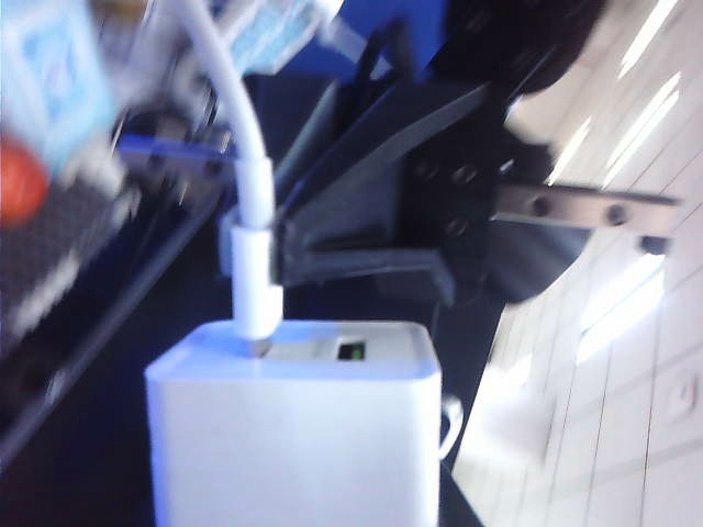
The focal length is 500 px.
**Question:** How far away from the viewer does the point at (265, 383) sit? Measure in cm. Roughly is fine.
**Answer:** Its depth is about 7 cm.

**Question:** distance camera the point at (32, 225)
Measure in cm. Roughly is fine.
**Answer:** 51 cm or so.

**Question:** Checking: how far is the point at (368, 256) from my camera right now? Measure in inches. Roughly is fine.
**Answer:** About 5 in from the camera.

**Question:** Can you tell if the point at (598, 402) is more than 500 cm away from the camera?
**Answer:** nope

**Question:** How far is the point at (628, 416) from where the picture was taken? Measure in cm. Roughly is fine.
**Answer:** Roughly 196 cm.

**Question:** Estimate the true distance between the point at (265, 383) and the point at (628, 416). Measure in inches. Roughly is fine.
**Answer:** Looks like 88 in.

